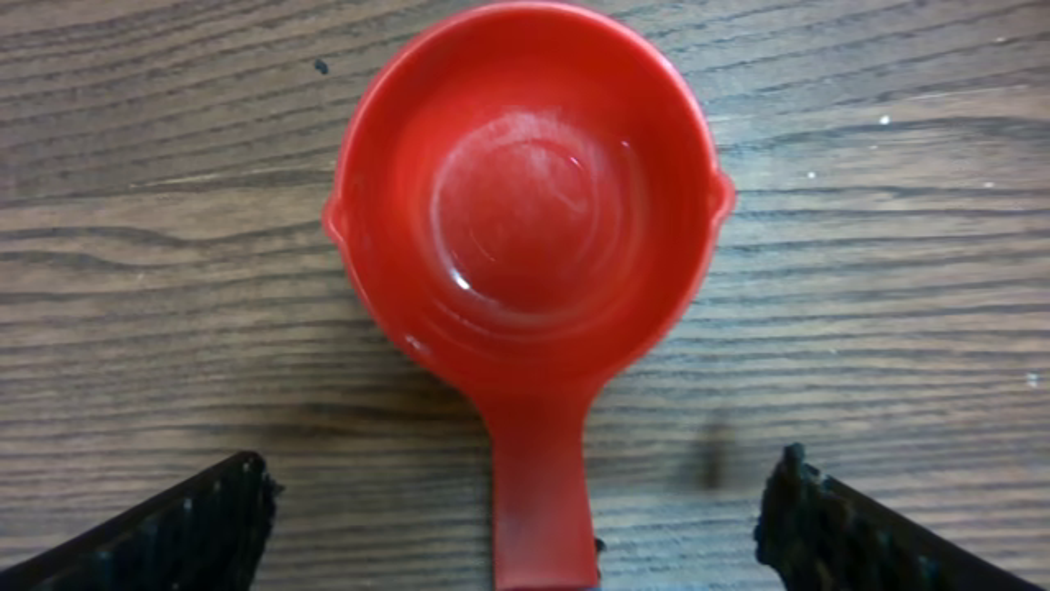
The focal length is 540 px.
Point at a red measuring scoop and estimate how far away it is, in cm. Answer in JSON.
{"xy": [527, 210], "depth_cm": 11.5}
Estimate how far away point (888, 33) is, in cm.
11.4
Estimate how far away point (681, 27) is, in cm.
11.7
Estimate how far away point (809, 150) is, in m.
0.116
